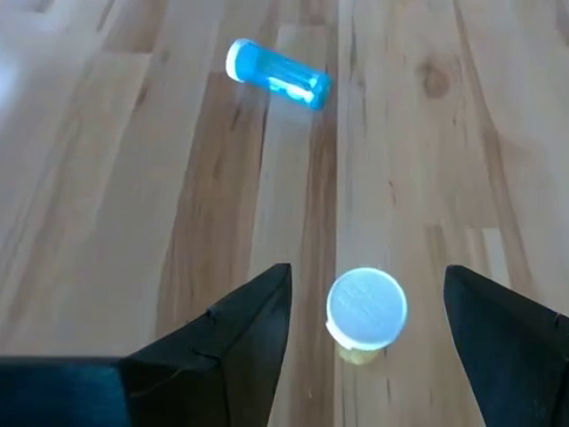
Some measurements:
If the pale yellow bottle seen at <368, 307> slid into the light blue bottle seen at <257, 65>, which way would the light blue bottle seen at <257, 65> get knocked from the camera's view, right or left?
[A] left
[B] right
A
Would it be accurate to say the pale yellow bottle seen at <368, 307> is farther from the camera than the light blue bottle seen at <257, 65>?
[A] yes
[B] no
B
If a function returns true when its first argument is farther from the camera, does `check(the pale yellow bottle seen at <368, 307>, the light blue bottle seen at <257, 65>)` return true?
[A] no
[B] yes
A
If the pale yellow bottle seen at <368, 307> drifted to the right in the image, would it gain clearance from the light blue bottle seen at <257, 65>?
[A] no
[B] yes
B
